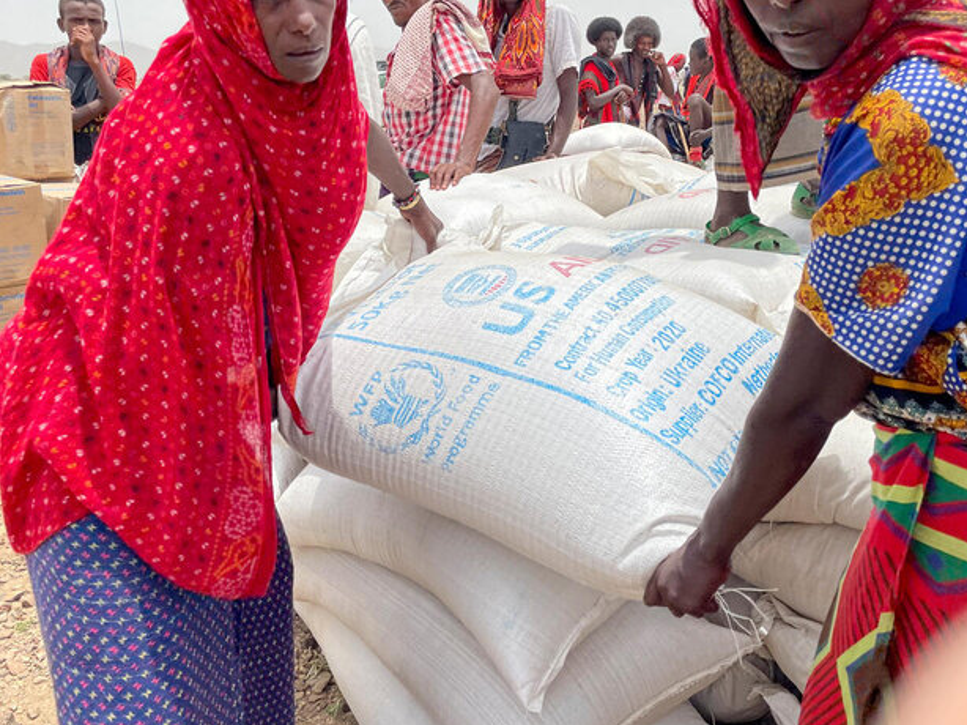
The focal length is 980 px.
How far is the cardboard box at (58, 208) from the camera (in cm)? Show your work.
Opposite edges: (52, 182), (52, 238)
Physical size ≈ 19.0 cm
Size in the image = 238 - 182 = 56 px
Depth = focal length × physical size / size in the image = 980 × 19.0 / 56 = 332.5 cm
